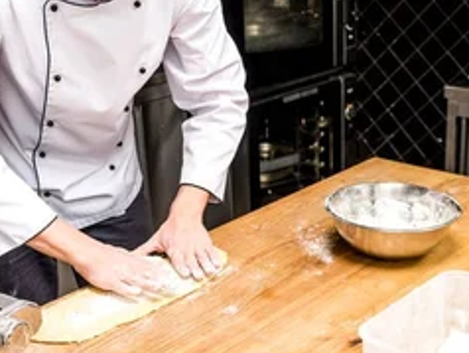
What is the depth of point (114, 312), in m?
1.383
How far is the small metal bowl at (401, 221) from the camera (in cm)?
164.4
